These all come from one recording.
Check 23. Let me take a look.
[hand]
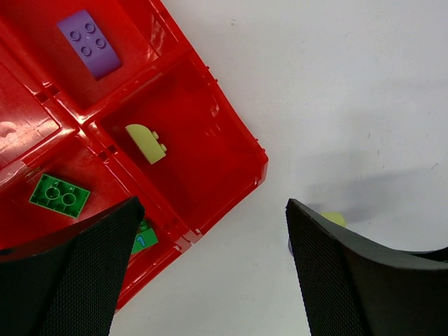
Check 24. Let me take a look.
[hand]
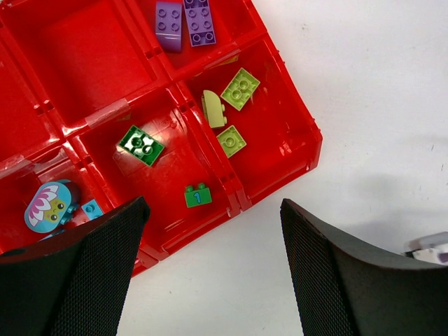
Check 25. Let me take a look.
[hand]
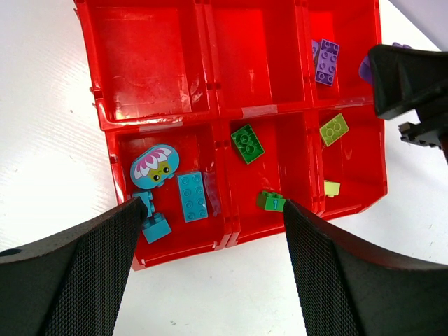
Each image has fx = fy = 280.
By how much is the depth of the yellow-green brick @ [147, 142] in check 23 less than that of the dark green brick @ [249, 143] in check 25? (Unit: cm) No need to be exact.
10 cm.
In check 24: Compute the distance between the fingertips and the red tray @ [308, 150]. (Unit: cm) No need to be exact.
About 23 cm.
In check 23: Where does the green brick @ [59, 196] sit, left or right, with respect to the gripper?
Left.
